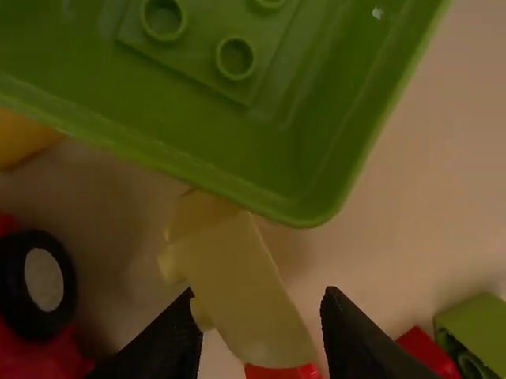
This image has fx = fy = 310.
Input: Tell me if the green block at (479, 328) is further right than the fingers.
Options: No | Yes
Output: Yes
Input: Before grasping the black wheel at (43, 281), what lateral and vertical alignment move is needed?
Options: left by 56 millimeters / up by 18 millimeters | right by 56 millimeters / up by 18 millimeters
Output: left by 56 millimeters / up by 18 millimeters
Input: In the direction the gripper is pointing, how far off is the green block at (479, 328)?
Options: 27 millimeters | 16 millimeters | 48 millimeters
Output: 16 millimeters
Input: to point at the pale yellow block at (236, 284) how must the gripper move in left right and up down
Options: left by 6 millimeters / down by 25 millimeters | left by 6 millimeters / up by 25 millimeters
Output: left by 6 millimeters / up by 25 millimeters
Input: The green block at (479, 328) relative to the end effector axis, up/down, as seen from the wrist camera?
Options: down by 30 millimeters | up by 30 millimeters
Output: down by 30 millimeters
